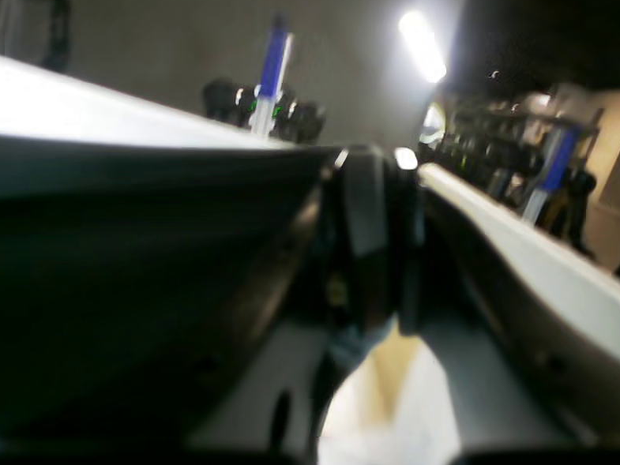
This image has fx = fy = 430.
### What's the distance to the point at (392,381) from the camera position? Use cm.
83.5

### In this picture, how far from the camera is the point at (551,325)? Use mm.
60

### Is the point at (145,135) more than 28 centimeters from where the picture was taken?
Yes.

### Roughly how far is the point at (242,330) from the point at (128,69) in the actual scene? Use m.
2.426

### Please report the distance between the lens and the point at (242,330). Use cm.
6.7

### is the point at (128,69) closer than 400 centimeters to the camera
Yes.

